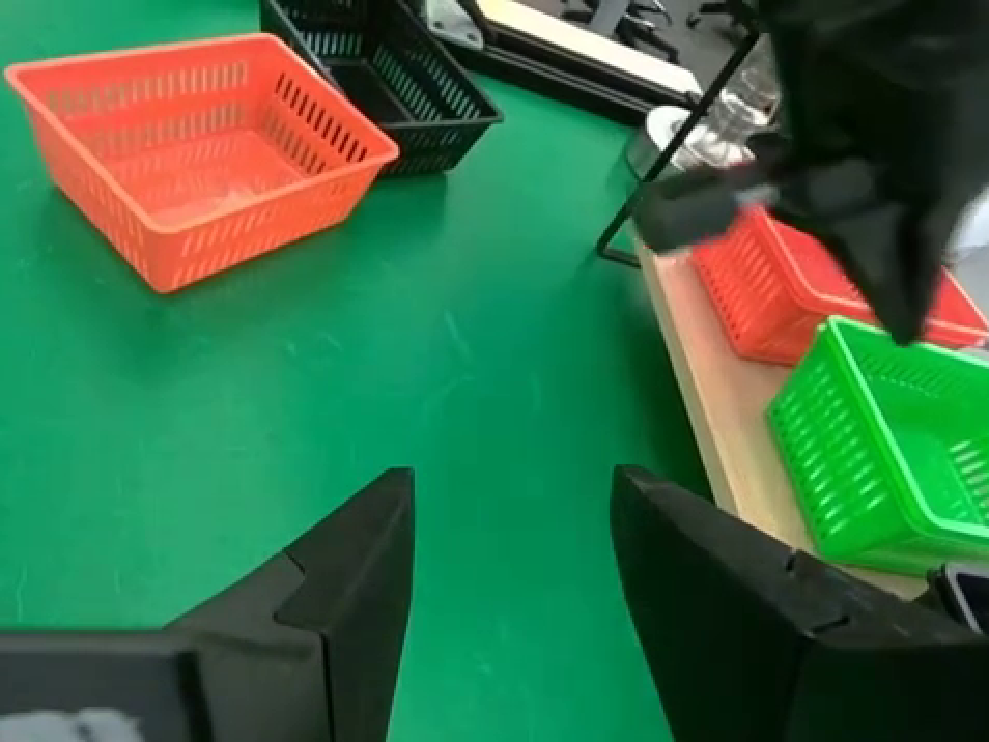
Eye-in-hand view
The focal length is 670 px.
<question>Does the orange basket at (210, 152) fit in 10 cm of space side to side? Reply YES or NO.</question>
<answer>NO</answer>
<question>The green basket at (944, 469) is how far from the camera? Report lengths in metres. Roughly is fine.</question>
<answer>0.38 m</answer>
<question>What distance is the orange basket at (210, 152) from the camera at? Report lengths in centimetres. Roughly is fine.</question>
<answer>38 cm</answer>
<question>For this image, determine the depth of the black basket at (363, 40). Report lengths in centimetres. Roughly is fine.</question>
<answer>49 cm</answer>
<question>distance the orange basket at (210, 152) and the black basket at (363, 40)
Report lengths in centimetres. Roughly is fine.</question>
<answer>18 cm</answer>
